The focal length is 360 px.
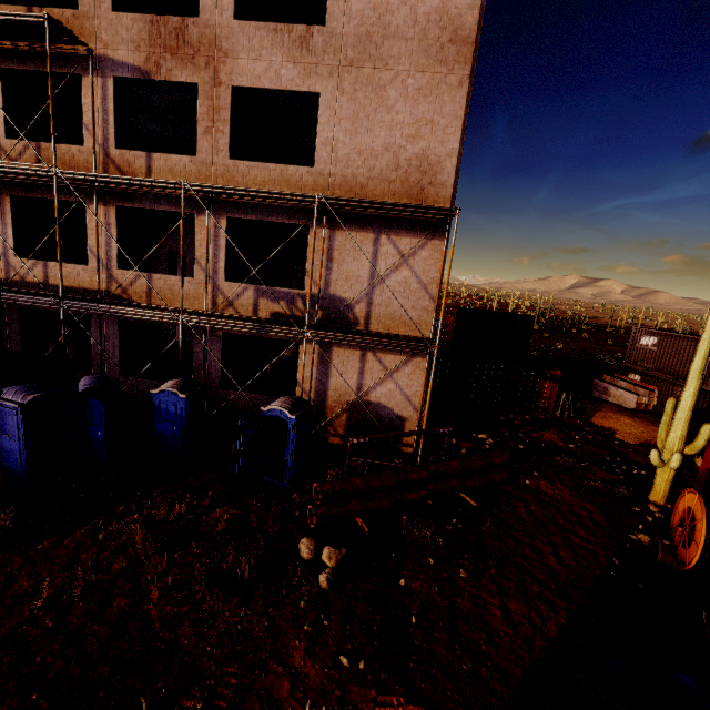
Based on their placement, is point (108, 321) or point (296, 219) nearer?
point (296, 219)

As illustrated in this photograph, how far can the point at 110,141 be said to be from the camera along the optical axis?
12039mm

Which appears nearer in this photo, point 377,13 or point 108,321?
point 377,13

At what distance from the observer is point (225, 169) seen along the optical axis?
11891 mm

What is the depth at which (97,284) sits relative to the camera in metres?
13.0

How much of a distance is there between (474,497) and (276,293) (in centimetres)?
930

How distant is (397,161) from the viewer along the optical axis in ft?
37.4

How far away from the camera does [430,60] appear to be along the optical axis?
1079cm

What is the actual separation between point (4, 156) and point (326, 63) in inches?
452

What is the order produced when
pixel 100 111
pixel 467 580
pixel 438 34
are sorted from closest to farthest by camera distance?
pixel 467 580, pixel 438 34, pixel 100 111

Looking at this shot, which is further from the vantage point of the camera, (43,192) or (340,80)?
(43,192)

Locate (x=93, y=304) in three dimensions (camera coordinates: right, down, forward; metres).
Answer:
(-8.34, -1.61, 11.34)

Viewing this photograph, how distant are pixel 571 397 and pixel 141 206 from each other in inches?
845

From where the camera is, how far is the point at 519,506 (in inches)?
419

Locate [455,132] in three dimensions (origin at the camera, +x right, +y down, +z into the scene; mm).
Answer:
(3137, -6951, 11094)

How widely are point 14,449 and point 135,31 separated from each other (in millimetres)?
13024

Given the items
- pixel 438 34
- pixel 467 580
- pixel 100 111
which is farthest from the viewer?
pixel 100 111

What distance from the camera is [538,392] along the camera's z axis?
1920cm

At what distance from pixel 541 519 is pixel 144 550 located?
10089 mm

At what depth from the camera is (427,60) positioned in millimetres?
10797

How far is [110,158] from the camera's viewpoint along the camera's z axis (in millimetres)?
12148

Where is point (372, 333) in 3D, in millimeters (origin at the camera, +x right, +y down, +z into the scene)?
(605, -762, 12500)

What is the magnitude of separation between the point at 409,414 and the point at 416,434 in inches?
90.7
